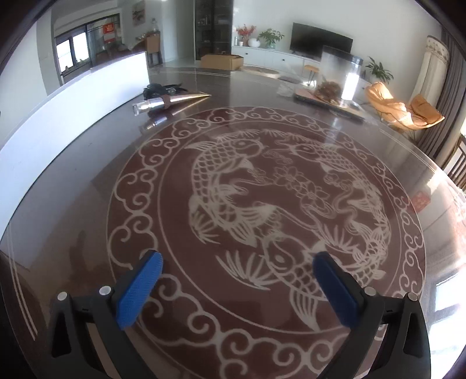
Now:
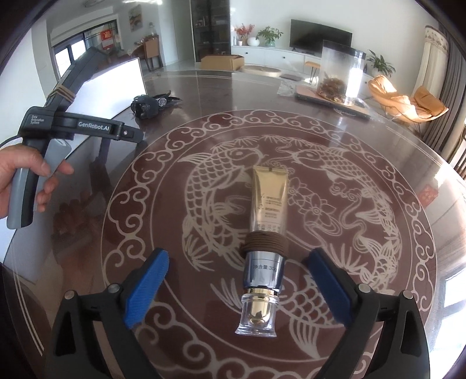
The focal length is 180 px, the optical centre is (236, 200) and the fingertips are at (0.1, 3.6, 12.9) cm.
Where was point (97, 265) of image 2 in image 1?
[102, 241]
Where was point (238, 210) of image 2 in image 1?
[241, 191]
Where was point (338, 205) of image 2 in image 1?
[332, 193]
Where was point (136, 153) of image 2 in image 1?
[143, 140]
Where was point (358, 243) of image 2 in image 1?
[350, 226]
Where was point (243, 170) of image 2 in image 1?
[246, 158]
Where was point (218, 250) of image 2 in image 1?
[223, 225]
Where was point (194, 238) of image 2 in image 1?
[200, 214]
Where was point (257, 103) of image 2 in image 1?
[257, 101]
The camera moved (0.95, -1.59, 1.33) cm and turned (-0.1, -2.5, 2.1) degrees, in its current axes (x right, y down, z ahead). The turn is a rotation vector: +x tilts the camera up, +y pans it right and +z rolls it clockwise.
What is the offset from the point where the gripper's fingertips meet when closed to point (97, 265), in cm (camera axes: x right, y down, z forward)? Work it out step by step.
Same point in image 1: (102, 241)
Lens distortion: too large to triangulate
Estimated depth ≈ 11.0 cm
Right of the camera ≈ -11.7 cm
Down from the camera ≈ 5.5 cm
Offset = (right, down, depth) - fingertips = (-11.7, 5.5, 11.0) - (0.1, 3.6, 12.9) = (-11.8, 1.9, -1.9) cm
If I closed now, would that point be between the fingertips? no
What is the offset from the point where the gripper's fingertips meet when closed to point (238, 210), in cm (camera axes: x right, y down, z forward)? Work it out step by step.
Same point in image 1: (241, 191)
Lens distortion: small
Corrected for the turn = (241, 191) rotated by (0.1, 2.5, -2.1) degrees = (249, 190)
Parallax in y = 190 - 210 = -20 px
Pixels from centre = 190 - 200 = -10 px
Depth = (focal length · move down - pixels from centre · move ahead) / parallax = (180 · (-1.59) - (-10) · 1.33) / (-20) = (-286.2 - (-13.3)) / (-20) = -272.9 / (-20) = 13.6 cm
Right of the camera = (x - centre x) · depth / focal length = (238 - 236) · 13.6 / 180 = 0.2 cm
Down from the camera = (y - centre y) · depth / focal length = (210 - 200) · 13.6 / 180 = 0.8 cm
Offset = (right, down, depth) - fingertips = (0.2, 0.8, 13.6) - (0.1, 3.6, 12.9) = (0.1, -2.8, 0.7) cm
If I closed now, would that point be between the fingertips? no
